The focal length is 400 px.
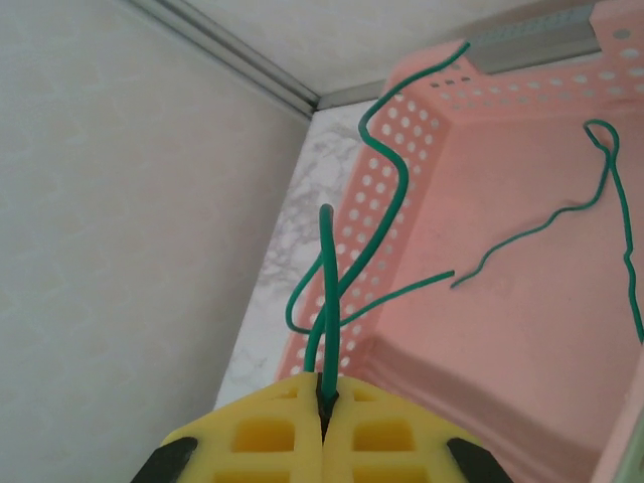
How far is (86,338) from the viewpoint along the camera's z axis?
18.79 inches

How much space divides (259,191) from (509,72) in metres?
0.396

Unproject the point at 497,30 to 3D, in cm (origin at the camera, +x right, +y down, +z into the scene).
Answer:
(11.2, -13.7, 25.2)

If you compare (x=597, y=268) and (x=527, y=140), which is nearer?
(x=597, y=268)

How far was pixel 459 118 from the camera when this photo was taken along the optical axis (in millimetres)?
343

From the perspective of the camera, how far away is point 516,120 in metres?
0.305

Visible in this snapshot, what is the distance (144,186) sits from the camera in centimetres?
49.6

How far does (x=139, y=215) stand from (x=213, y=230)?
101 mm

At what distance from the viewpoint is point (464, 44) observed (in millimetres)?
267

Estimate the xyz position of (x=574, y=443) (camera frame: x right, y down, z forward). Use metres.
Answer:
(0.142, 0.112, 0.221)

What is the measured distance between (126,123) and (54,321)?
24.7cm

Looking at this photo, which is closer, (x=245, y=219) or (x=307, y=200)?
(x=307, y=200)

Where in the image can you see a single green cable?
[331, 283]

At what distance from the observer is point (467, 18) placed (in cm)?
34.0

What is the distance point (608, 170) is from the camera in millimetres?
248

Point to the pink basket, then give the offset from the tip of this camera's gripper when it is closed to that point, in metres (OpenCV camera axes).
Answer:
[484,332], offset (0.114, 0.027, 0.186)

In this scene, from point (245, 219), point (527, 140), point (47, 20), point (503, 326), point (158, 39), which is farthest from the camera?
point (245, 219)

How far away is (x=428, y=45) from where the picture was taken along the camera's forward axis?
1.292ft

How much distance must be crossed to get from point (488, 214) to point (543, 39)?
122 mm
